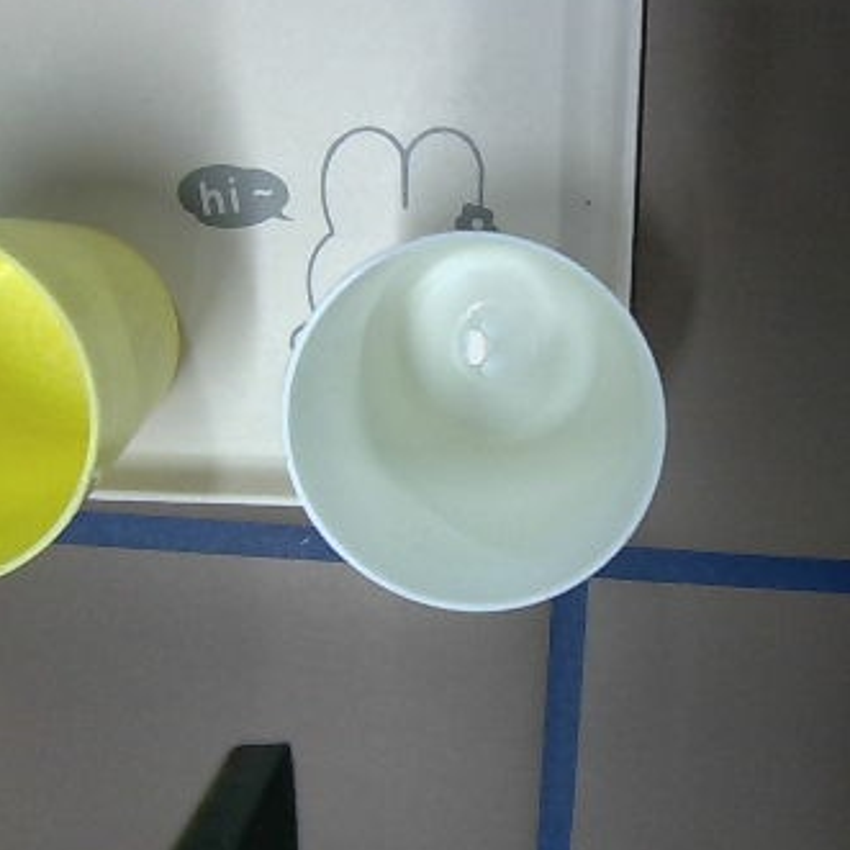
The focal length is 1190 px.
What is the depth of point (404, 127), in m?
0.306
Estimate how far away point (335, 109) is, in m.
0.305
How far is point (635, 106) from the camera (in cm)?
30.2
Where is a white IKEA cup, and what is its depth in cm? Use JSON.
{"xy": [476, 414], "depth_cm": 32.2}
